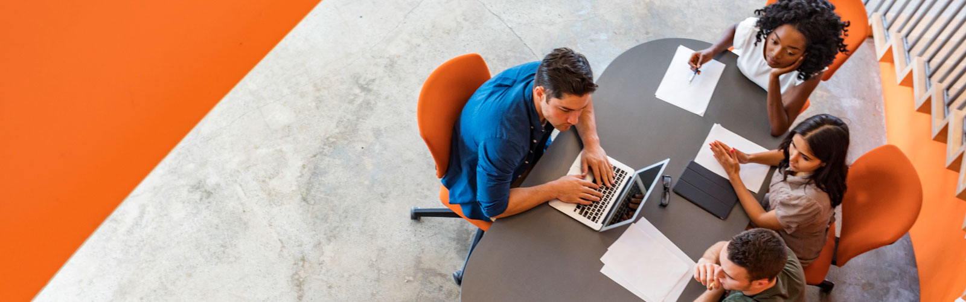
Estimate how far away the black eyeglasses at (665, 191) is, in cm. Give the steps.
Edges: (667, 175), (664, 207)
Real span: about 12.1 cm
Span in pixels = sqrt((667 - 664)^2 + (207 - 175)^2) = 32 px
Focal length: about 540 px
Depth = focal length * real span / span in pixels = 540 * 12.1 / 32 = 204.2 cm
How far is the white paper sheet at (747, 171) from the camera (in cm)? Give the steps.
Edges: (703, 141), (767, 174)
Real span: about 28.8 cm
Span in pixels = sqrt((767 - 703)^2 + (174 - 141)^2) = 72 px
Depth = focal length * real span / span in pixels = 540 * 28.8 / 72 = 216.0 cm
